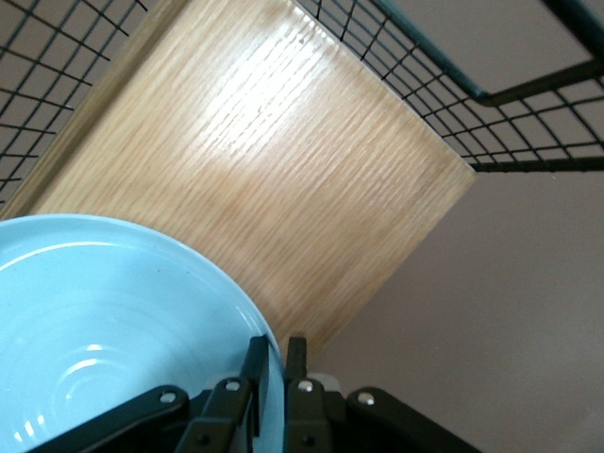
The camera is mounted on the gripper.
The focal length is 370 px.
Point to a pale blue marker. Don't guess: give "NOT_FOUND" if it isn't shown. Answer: NOT_FOUND
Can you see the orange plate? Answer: Nope
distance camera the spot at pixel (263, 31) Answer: About 151 millimeters
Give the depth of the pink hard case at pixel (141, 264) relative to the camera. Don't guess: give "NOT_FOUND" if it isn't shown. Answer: NOT_FOUND
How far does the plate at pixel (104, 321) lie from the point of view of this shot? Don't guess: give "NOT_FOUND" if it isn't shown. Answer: About 163 millimeters
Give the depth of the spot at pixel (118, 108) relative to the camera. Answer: About 153 millimeters
